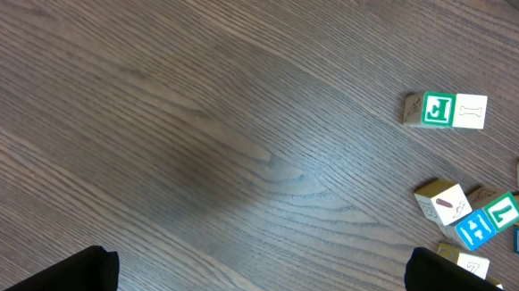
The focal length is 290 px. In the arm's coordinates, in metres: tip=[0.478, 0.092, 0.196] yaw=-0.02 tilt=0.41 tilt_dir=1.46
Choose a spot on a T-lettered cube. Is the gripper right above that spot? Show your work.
T-lettered cube: at (441, 197)
Where the gripper would land: (242, 186)
Gap right in the image: about 0.186 m
Gap up in the image: about -0.005 m
Image right, in the arm's axes = (cos(yaw), sin(yaw)) = (cos(-0.02), sin(-0.02)) = (1.000, -0.020)
Image up, in the arm's axes = (-sin(yaw), cos(yaw)) = (0.020, 1.000)
Move = gap right * image right + gap up * image up = 0.186 * (1.000, -0.020) + (-0.005) * (0.020, 1.000) = (0.186, -0.009) m
New position = tip + move = (0.478, 0.092) + (0.186, -0.009) = (0.664, 0.083) m
Length of the move = sqrt(0.186^2 + (-0.009)^2) = 0.186 m
Lined up (within 0.02 m)? 0.186 >= 0.02, so no
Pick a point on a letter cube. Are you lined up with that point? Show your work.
Letter cube: at (435, 110)
Where the gripper would land: (242, 186)
Gap right in the image: about 0.175 m
Gap up in the image: about 0.076 m
Image right, in the arm's axes = (cos(yaw), sin(yaw)) = (cos(-0.02), sin(-0.02)) = (1.000, -0.020)
Image up, in the arm's axes = (-sin(yaw), cos(yaw)) = (0.020, 1.000)
Move = gap right * image right + gap up * image up = 0.175 * (1.000, -0.020) + 0.076 * (0.020, 1.000) = (0.177, 0.072) m
New position = tip + move = (0.478, 0.092) + (0.177, 0.072) = (0.655, 0.164) m
Length of the move = sqrt(0.177^2 + 0.072^2) = 0.191 m
Lined up (within 0.02 m)? 0.191 >= 0.02, so no
